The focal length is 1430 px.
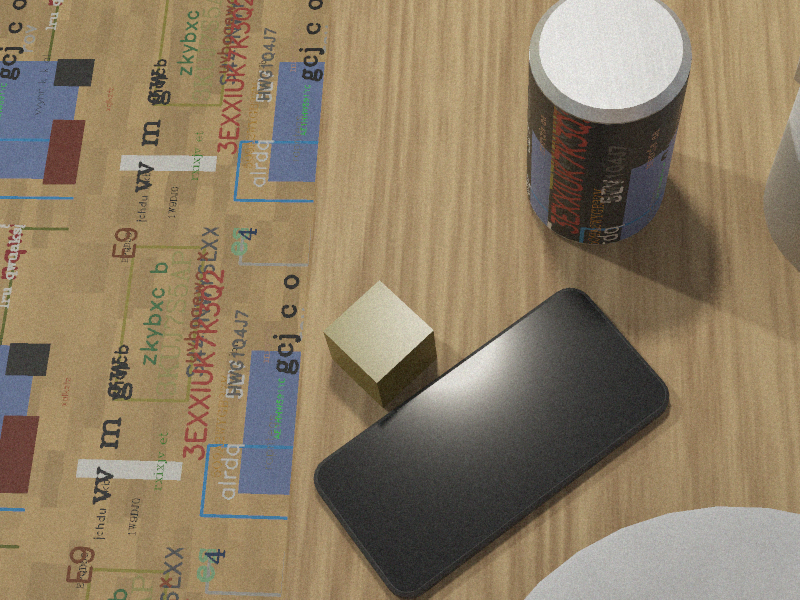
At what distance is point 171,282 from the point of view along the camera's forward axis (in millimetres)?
1393

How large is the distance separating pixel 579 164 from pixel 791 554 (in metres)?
0.187

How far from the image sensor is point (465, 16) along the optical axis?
736mm

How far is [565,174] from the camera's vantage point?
62.2 centimetres

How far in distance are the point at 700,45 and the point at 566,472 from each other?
236mm

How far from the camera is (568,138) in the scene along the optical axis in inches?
23.33

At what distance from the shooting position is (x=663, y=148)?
61.1cm

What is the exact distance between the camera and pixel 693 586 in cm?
60.3

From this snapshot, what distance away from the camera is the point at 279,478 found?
4.290ft

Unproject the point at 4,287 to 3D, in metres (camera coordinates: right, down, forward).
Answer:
(-0.389, -0.012, 1.404)

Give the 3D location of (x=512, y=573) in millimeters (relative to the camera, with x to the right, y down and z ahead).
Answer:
(49, 119, 622)

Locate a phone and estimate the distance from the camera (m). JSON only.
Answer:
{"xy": [489, 441], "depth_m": 0.637}

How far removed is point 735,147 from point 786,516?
0.619ft

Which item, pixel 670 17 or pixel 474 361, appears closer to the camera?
pixel 670 17

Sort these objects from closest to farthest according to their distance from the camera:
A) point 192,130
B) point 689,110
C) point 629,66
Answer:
point 629,66 < point 689,110 < point 192,130

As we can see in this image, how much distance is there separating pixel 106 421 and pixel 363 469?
0.752 metres

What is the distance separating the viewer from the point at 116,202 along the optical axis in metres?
1.433

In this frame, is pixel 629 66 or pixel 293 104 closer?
pixel 629 66
